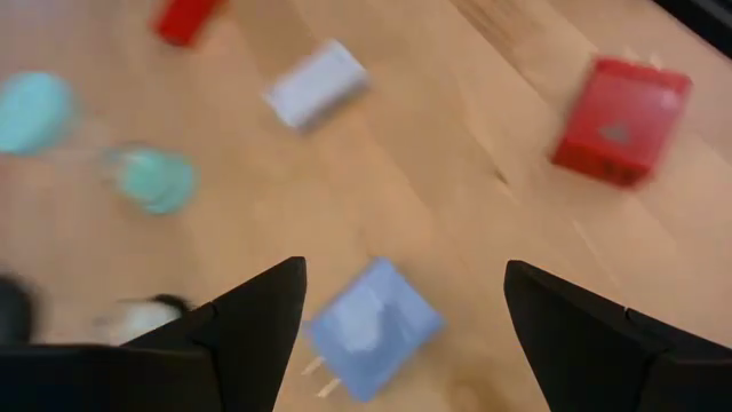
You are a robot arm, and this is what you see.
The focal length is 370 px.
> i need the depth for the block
17.8 centimetres
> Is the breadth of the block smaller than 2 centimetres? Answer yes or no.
no
